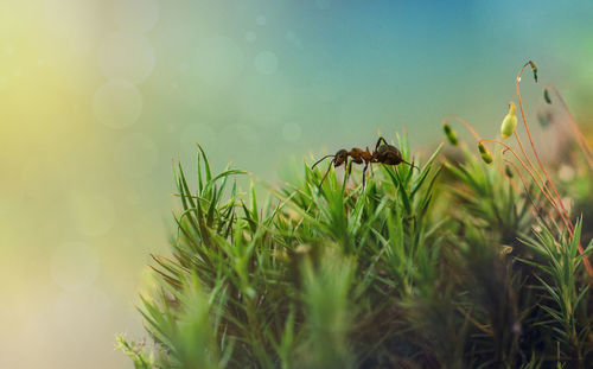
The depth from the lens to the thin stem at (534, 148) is 2.3 inches.
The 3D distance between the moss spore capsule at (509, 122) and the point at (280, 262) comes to 1.0 inches.
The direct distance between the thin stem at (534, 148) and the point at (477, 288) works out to 0.6 inches.
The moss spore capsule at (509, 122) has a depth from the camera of 2.3 inches.
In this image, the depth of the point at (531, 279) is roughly 2.2 inches.
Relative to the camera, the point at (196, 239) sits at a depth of 2.2 inches.
